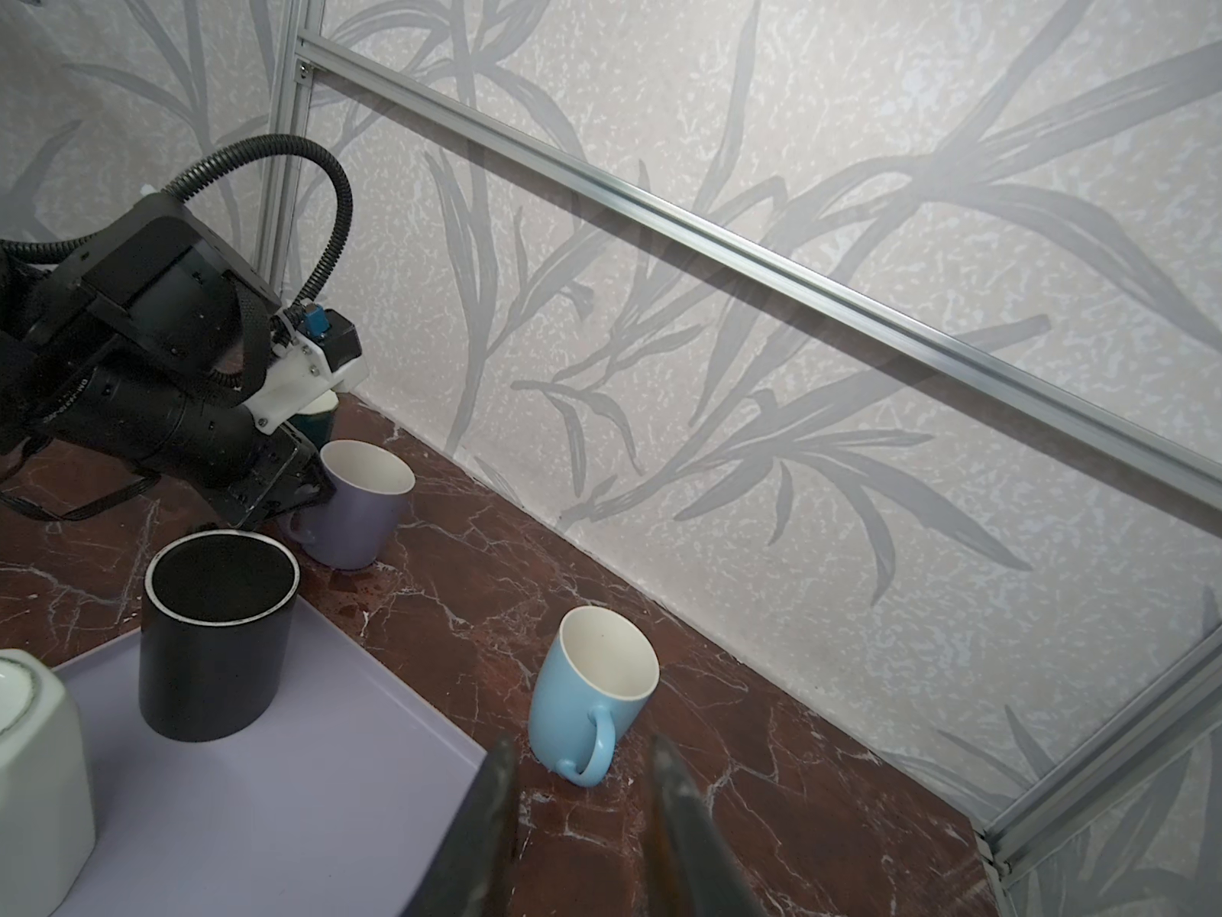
Prompt: Say which is nearer to the lens: the black mug seen at x=224, y=575 or the light blue mug seen at x=601, y=666.
Response: Of the black mug seen at x=224, y=575 and the light blue mug seen at x=601, y=666, the shallower in depth is the black mug.

Prompt: How wide is the light blue mug seen at x=601, y=666, so I know how far to open the claw?
Response: The width of the light blue mug seen at x=601, y=666 is 3.0 inches.

